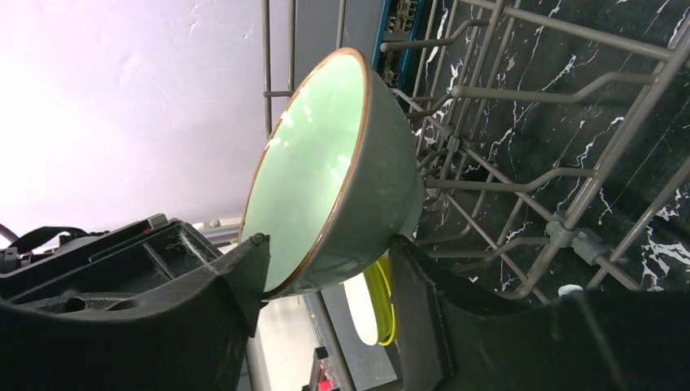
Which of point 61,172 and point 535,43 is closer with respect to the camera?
point 535,43

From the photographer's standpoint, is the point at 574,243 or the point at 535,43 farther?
the point at 535,43

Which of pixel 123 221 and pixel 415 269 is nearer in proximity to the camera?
pixel 415 269

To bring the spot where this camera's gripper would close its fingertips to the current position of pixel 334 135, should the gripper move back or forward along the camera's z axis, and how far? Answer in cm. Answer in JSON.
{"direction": "forward", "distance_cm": 3.5}

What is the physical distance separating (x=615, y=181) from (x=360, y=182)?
165 millimetres

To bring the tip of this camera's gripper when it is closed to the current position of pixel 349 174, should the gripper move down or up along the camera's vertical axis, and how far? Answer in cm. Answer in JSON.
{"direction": "up", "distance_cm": 2.5}

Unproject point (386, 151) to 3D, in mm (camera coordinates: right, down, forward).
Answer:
(14, -16, 122)

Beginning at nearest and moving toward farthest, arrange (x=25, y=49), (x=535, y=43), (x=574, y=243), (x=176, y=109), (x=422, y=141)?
(x=574, y=243), (x=535, y=43), (x=422, y=141), (x=25, y=49), (x=176, y=109)

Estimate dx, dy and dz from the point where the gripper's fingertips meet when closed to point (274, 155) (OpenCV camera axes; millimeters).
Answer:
(-33, -42, 53)

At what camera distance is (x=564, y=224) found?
0.180m

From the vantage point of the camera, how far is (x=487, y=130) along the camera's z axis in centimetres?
27.9

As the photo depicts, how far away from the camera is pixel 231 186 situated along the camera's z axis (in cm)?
80.7

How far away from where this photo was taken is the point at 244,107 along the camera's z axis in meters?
0.687

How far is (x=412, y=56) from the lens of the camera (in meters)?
0.358

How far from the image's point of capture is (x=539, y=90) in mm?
230

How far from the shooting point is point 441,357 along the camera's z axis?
0.234ft

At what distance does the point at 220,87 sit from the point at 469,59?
49.7 cm

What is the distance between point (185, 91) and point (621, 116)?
0.638 metres

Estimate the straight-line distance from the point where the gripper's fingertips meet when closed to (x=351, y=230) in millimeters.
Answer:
30

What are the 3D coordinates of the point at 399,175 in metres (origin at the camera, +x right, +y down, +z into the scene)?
(0.019, -0.009, 0.128)

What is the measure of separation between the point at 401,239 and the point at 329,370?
91.9 centimetres

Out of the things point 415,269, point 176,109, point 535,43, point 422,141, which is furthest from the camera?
point 176,109

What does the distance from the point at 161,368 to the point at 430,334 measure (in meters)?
0.055

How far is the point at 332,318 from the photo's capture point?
2.640 feet

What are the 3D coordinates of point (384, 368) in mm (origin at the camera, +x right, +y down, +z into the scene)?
(61, 264, 549)

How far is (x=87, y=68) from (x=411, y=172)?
636mm

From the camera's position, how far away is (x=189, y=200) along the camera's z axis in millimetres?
796
